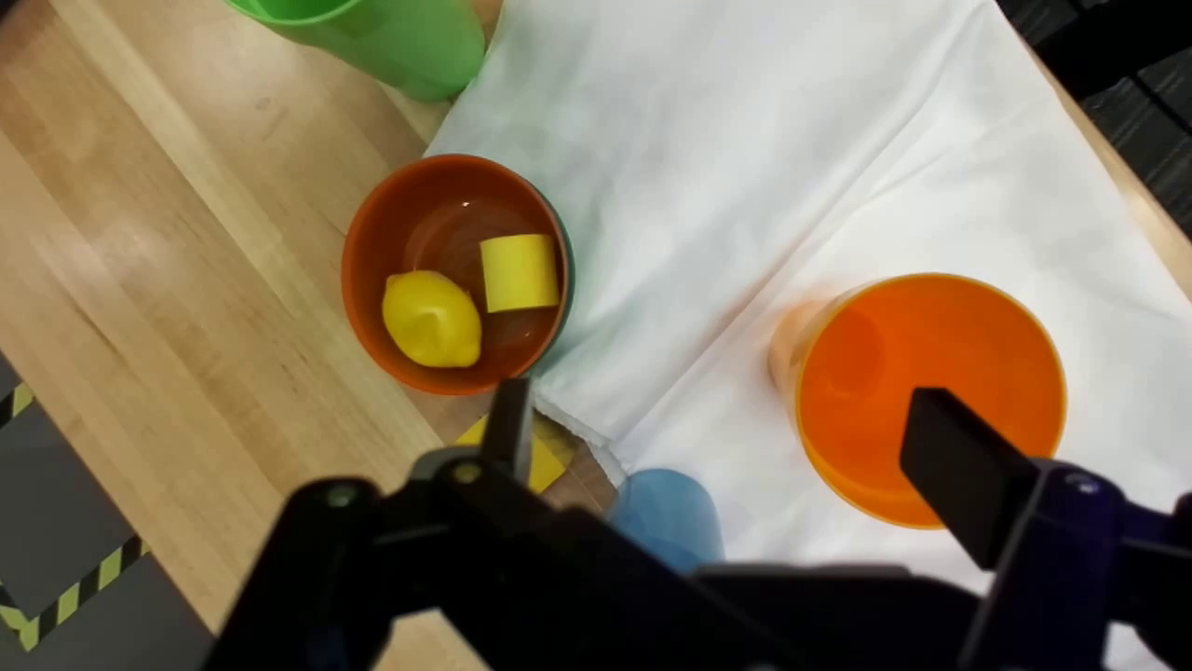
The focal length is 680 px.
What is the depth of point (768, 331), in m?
0.380
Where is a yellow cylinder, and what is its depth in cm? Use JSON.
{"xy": [520, 273], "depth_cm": 33.9}
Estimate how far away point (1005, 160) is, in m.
0.358
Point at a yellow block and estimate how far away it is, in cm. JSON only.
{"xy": [548, 460], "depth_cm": 35.5}
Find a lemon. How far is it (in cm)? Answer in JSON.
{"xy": [430, 320], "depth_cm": 34.4}
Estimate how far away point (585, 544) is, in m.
0.089
